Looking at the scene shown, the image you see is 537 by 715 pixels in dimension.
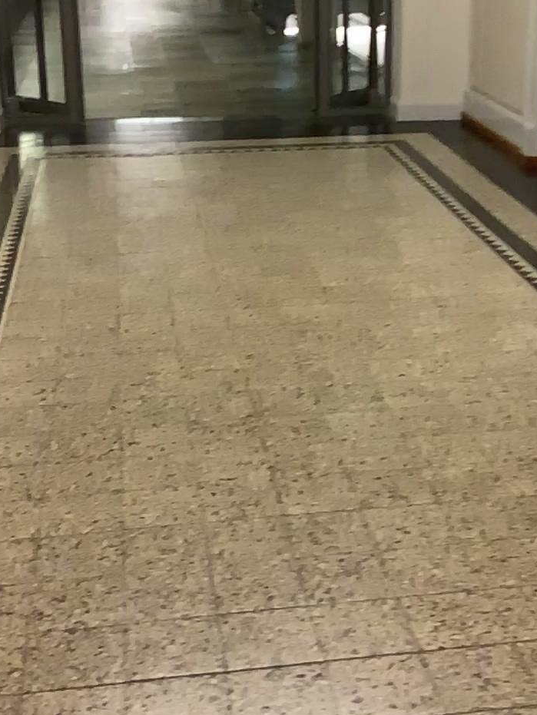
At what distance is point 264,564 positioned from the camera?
2.89 m

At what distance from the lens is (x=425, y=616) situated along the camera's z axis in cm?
269

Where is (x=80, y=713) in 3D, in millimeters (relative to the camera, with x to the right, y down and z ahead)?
(-354, 669, 2389)

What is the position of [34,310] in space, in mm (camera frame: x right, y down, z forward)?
(-858, -174, 4513)

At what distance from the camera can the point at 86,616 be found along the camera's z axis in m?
2.69

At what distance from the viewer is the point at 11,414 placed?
3.69m

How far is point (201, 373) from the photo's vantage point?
13.0ft

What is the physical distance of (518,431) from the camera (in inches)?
140

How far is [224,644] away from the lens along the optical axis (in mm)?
2592

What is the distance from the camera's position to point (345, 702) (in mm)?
2413

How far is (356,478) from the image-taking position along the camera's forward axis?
130 inches
